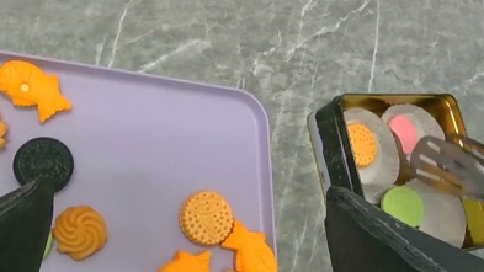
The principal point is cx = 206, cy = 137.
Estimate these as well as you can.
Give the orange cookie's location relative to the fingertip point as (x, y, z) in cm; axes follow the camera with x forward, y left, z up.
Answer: [36.1, -17.1, 1.1]
